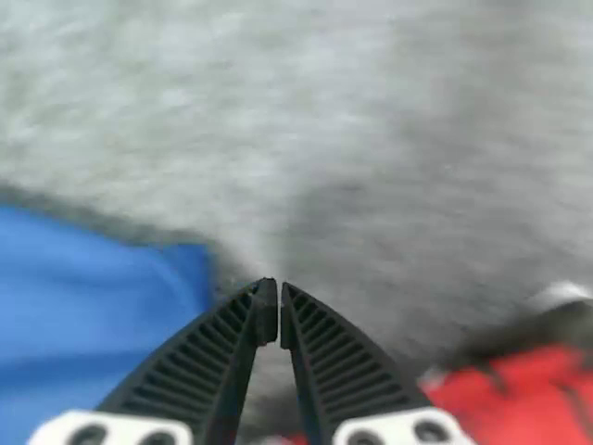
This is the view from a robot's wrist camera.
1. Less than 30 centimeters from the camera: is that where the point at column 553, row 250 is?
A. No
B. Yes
B
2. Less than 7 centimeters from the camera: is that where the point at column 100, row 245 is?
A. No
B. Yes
A
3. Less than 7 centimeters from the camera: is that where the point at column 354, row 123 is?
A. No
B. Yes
A
